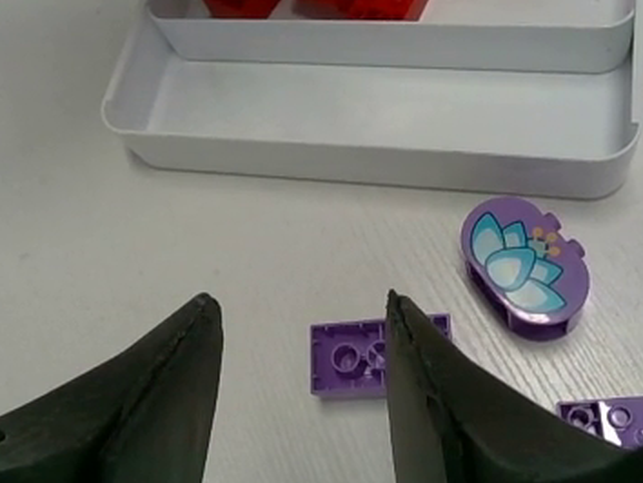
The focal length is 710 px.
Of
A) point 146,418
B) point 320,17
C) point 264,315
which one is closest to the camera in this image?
point 146,418

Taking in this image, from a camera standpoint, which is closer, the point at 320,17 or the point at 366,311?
the point at 366,311

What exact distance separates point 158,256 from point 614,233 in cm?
23.4

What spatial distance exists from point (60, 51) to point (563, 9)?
31.5 cm

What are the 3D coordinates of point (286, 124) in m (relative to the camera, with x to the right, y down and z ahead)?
(-0.020, -0.065, 0.396)

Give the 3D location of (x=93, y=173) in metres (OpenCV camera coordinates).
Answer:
(-0.135, -0.040, 0.423)

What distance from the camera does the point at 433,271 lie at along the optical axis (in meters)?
0.346

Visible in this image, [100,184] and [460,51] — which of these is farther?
[100,184]

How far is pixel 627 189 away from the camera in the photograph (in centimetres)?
33.5

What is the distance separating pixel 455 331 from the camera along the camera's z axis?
0.333 meters

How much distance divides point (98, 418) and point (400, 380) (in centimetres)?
5.2

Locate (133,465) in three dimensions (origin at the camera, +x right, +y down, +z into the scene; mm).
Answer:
(-22, 26, 84)

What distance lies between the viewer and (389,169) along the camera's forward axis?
0.350m

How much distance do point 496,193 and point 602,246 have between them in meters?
0.056

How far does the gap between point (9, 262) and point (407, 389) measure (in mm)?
362

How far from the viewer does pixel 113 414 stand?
85 mm

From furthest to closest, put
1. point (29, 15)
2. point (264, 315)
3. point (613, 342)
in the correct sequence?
1. point (29, 15)
2. point (264, 315)
3. point (613, 342)

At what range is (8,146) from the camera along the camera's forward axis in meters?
0.449

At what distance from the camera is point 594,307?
319 millimetres

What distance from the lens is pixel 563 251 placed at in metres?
0.301

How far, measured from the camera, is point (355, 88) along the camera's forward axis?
1.288 feet

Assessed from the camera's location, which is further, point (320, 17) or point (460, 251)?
point (320, 17)

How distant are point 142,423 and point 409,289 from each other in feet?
0.870
